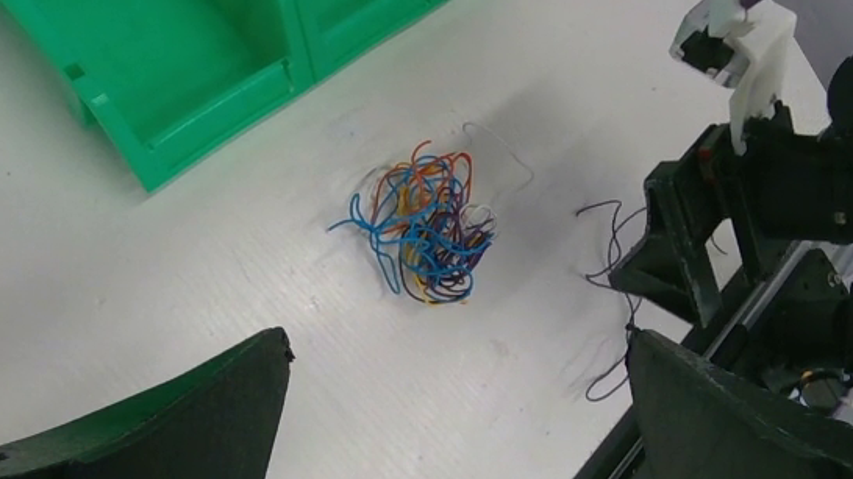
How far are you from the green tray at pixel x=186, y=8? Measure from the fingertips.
Around 334 millimetres to the green tray at pixel x=186, y=8.
